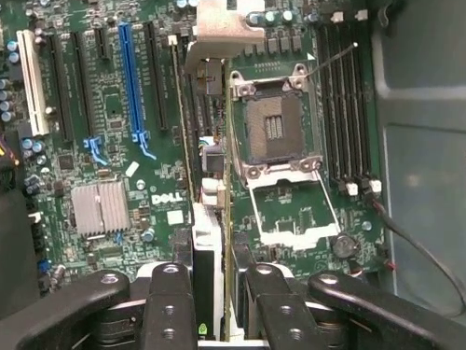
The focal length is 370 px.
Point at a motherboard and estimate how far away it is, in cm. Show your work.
Pixel: (129, 137)
Opposite edges: (21, 146), (373, 93)
Size in pixels = √((373 − 21)² + (146 − 93)²) = 356 px
Physical size ≈ 30.6 cm
Depth = focal length × physical size / size in pixels = 370 × 30.6 / 356 = 31.8 cm
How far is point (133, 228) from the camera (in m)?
0.322
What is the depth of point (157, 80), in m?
0.307
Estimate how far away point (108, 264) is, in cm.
32.4
